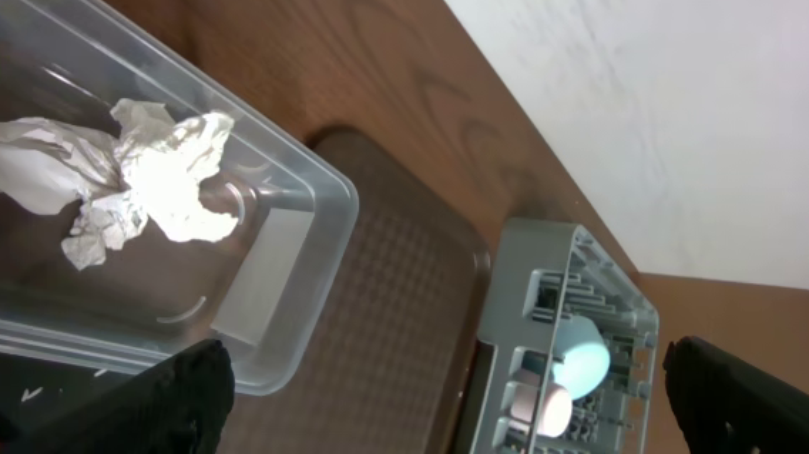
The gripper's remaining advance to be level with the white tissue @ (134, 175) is 13.2 cm.
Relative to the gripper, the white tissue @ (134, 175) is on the left.
